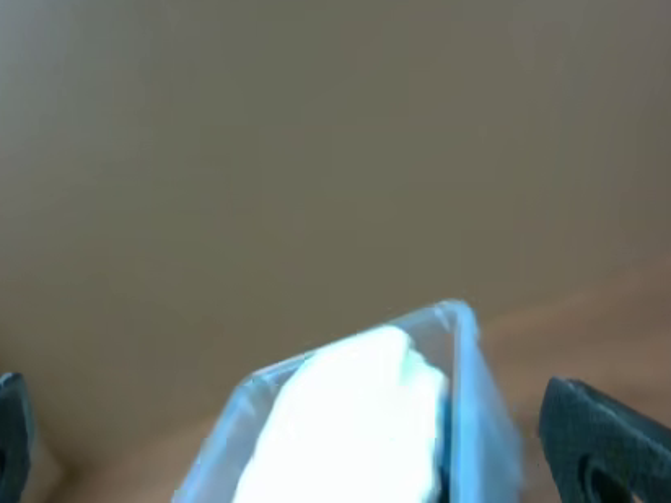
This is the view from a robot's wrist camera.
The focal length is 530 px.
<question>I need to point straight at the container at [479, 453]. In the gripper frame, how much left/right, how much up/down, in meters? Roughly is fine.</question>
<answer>0.12 to the right, 0.22 down</answer>
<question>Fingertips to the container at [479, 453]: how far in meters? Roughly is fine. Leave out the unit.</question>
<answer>0.30</answer>
